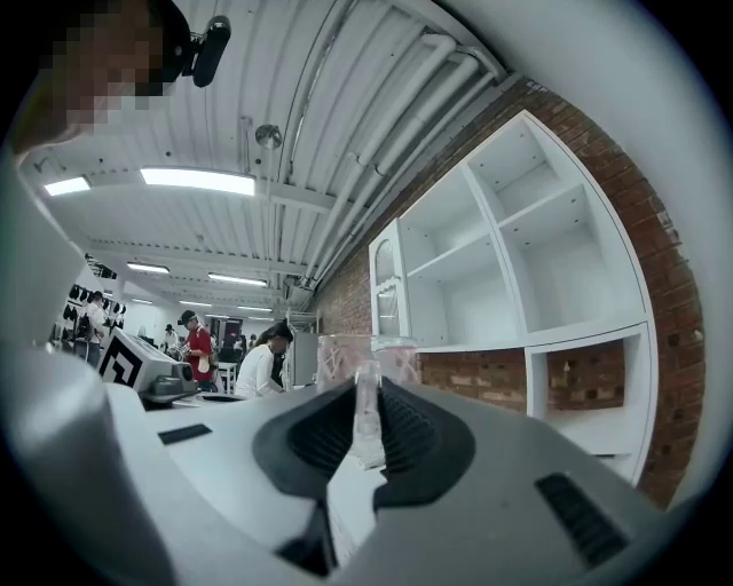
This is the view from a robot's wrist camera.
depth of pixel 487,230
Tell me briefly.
Maybe 1.4 feet.
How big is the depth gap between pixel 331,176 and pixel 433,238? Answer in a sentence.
That's about 2.2 feet.
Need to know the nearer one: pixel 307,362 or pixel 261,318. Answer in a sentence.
Pixel 307,362 is in front.
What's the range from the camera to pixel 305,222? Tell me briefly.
Roughly 7.5 feet.
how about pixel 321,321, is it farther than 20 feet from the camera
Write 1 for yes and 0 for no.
0
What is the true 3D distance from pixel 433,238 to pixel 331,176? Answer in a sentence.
They're about 4.4 feet apart.
